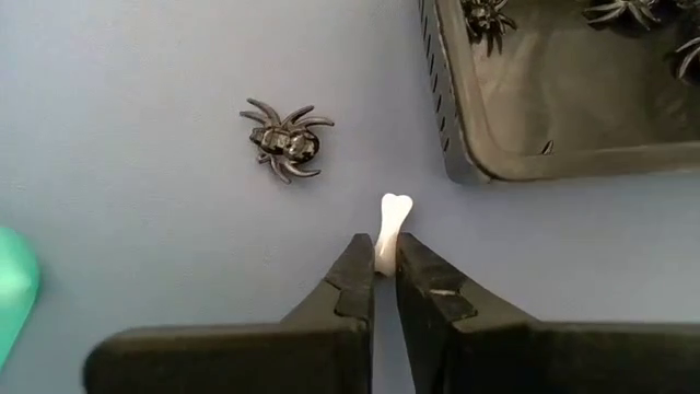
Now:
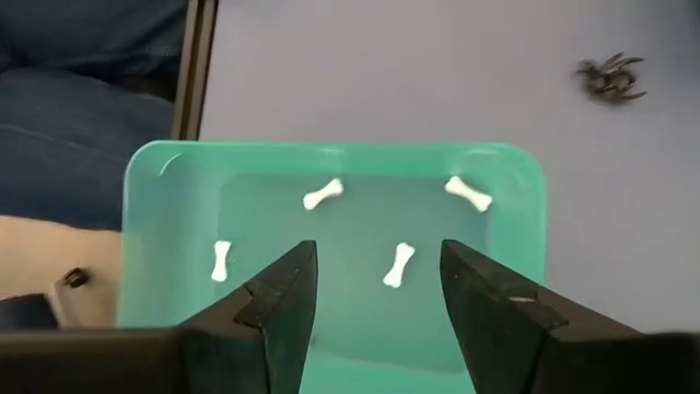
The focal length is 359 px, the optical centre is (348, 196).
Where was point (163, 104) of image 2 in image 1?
out of view
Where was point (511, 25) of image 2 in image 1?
[194, 28]
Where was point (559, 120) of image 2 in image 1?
[202, 181]
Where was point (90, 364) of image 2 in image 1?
on the gripper
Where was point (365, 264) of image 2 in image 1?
out of view
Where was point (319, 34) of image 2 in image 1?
out of view
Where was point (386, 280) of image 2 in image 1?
out of view
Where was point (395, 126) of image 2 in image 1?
out of view
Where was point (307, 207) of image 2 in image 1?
out of view
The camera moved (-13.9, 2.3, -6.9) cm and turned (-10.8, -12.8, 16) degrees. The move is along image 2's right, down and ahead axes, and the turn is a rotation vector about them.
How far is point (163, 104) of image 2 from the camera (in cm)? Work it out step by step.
In image 1: out of view, so can't triangulate
Depth by eye ≈ 36.3 cm
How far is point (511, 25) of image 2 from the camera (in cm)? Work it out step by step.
In image 1: (194, 28)
Lens distortion: small
Without the rotation = (194, 28) rotated by (10.8, 12.8, -16) degrees = (222, -3)
Shift in x = 222 − 511 = -289 px
Pixels from centre = 222 − 348 = -126 px
Depth = (focal length × move right − pixels from centre × move ahead) ÷ shift = (359 × (-13.9) − (-126) × (-6.9)) ÷ (-289) = (-4990.1 − 869.4) ÷ (-289) = -5859.5 ÷ (-289) = 20.3 cm
